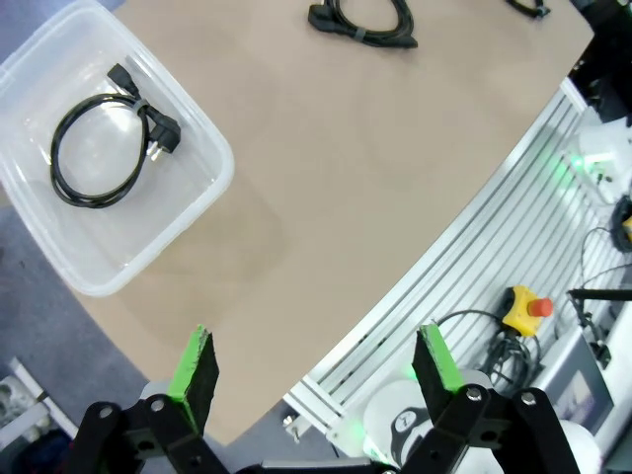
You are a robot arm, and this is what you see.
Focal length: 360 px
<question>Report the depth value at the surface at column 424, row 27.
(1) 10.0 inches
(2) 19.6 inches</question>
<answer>2</answer>
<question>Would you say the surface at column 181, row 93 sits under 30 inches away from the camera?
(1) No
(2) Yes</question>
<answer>2</answer>
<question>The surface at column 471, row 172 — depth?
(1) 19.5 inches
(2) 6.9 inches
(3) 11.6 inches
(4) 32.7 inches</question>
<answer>1</answer>
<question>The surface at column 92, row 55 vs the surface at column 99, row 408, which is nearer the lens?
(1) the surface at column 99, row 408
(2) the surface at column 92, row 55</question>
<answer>1</answer>
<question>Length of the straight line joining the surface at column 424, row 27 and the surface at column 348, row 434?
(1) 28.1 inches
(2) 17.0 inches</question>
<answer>1</answer>
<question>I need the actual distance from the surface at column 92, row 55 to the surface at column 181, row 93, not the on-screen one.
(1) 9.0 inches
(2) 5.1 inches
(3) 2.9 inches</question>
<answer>1</answer>
